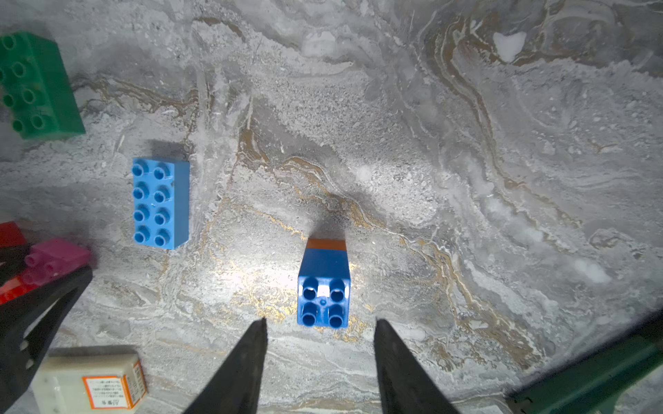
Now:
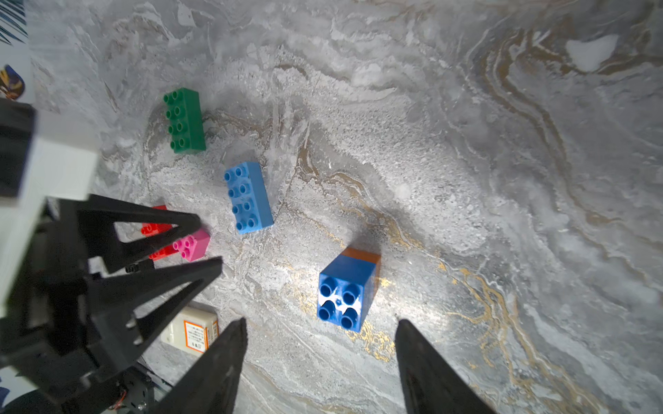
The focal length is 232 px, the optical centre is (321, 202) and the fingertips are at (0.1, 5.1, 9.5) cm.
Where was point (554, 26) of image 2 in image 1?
[485, 17]
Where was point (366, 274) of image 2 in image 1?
[344, 264]
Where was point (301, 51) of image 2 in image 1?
[232, 3]
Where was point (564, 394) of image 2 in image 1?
[489, 321]
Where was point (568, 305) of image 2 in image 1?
[492, 254]
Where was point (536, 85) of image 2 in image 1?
[473, 70]
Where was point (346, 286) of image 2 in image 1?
[331, 284]
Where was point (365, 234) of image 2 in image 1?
[327, 222]
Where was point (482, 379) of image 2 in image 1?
[436, 329]
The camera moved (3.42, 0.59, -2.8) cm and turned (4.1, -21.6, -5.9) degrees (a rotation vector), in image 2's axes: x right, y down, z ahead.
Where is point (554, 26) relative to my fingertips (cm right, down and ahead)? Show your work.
Match in image 1: (485, 17)
Lens distortion: small
Without the rotation = (485, 17) rotated by (-4.1, 21.6, 5.9) degrees = (685, -9)
Parallax in x = 685 − 554 = 131 px
Pixels from centre = 685 − 321 = 364 px
Depth = (focal length × move right − pixels from centre × move ahead) / parallax = (232 × 3.42 − 364 × (-2.8)) / 131 = (793.44 − (-1019.2)) / 131 = 1812.64 / 131 = 13.8 cm
Right of the camera ≈ 13.9 cm
Down from the camera ≈ -9.8 cm
Offset = (right, down, depth) − fingertips = (13.9, -9.8, 13.8) − (0.1, 5.1, 9.5) = (13.8, -14.9, 4.3) cm
If I closed now, would that point be between the fingertips? no
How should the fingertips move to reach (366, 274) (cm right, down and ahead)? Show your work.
Match in image 1: (344, 264)
Lens distortion: small
Without the rotation = (344, 264) rotated by (-4.1, 21.6, 5.9) degrees = (433, 298)
Parallax in x = 433 − 366 = 67 px
Pixels from centre = 433 − 321 = 112 px
Depth = (focal length × move right − pixels from centre × move ahead) / parallax = (232 × 3.42 − 112 × (-2.8)) / 67 = (793.44 − (-313.6)) / 67 = 1107.04 / 67 = 16.5 cm
Right of the camera ≈ 3.2 cm
Down from the camera ≈ 4.8 cm
Offset = (right, down, depth) − fingertips = (3.2, 4.8, 16.5) − (0.1, 5.1, 9.5) = (3.1, -0.3, 7.0) cm
If I closed now, would that point be between the fingertips? no
